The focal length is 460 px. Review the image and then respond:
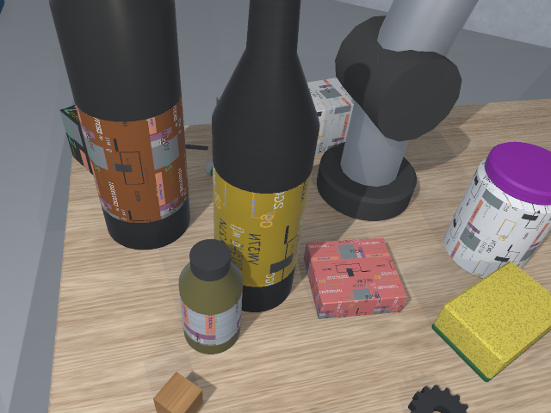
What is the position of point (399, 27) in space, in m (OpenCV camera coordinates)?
(0.110, -0.159, 0.405)

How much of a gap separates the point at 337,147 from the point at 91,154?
287mm

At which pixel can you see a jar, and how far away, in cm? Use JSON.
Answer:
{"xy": [503, 210], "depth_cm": 41.1}

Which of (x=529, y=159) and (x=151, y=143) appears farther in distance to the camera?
(x=529, y=159)

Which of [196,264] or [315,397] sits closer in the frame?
[196,264]

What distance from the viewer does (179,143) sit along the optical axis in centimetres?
41.2

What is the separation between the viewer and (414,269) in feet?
1.564

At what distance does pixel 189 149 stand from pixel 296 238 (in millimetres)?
267

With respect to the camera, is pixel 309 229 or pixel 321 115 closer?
pixel 309 229

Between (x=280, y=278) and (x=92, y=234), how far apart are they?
211 millimetres

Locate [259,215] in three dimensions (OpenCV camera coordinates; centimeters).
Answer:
(-1.2, 0.7, 33.5)

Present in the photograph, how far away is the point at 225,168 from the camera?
1.042 feet

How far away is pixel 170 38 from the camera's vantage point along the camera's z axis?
343mm

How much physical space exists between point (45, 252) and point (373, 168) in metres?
1.379

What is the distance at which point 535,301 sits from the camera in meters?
0.411

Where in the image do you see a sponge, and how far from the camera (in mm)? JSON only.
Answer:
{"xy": [496, 320], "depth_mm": 393}

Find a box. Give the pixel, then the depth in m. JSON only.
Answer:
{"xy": [353, 278], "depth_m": 0.429}

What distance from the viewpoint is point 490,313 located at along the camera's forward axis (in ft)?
1.305

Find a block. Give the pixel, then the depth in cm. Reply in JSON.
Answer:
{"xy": [178, 396], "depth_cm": 33.9}

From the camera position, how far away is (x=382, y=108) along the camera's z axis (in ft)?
1.362

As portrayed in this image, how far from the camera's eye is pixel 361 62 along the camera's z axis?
435 mm
